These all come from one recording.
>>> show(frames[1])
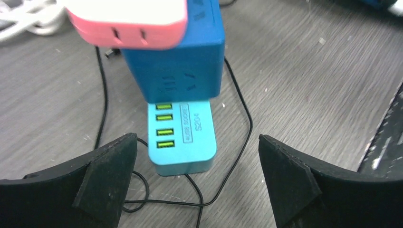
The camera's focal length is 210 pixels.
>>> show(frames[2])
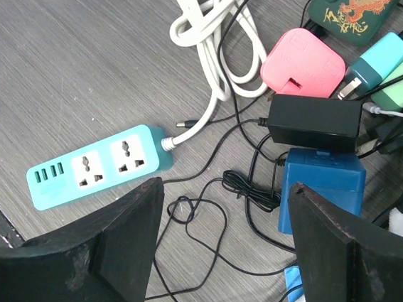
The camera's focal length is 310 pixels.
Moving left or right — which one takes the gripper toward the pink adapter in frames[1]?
Left
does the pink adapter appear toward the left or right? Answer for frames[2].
Right
